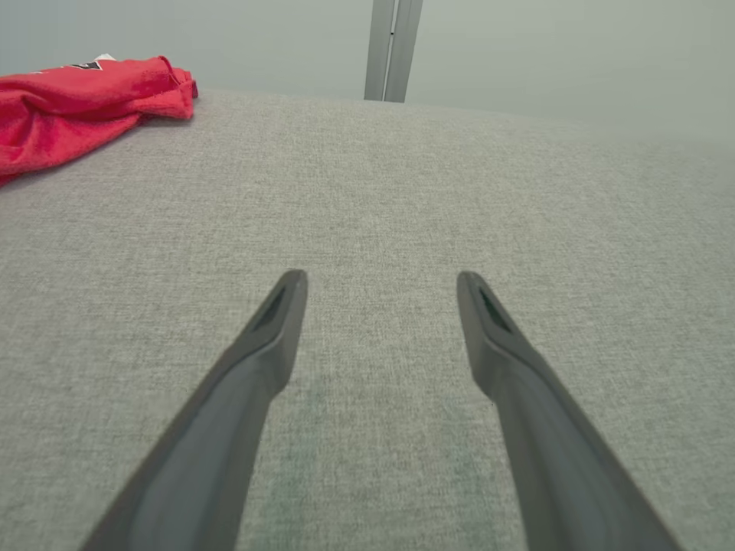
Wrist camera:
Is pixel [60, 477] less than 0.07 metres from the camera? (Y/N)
N

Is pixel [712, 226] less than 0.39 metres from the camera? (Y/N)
Y

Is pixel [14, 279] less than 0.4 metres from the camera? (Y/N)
Y

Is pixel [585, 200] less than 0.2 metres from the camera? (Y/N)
N

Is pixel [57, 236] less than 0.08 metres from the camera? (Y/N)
N

